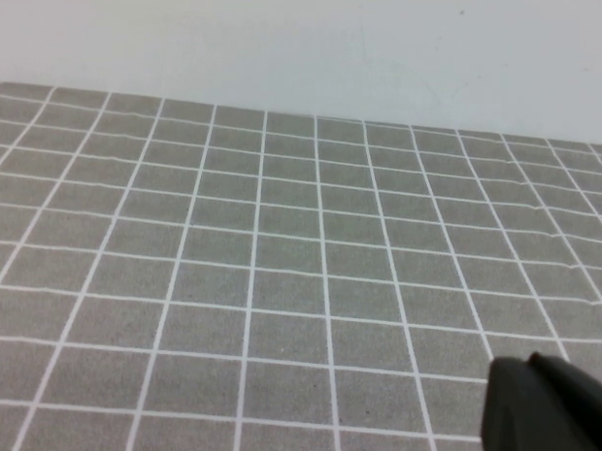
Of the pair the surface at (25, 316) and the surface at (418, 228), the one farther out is the surface at (418, 228).
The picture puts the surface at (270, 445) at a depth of 262mm.
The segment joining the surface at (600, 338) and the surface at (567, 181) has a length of 208mm.
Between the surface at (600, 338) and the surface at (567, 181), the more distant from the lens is the surface at (567, 181).
